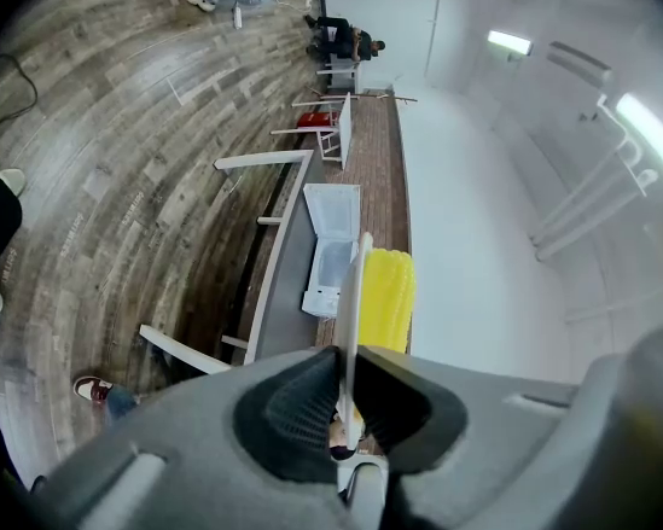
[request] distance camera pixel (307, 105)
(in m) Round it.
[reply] 2.3 metres
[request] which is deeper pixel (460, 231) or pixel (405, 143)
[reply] Pixel (405, 143)
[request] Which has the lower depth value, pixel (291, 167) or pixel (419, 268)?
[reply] Pixel (419, 268)
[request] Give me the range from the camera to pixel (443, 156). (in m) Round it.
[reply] 1.7 metres
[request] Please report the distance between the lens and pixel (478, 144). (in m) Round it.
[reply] 1.8 metres
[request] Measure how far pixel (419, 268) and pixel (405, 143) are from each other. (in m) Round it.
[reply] 1.6 metres
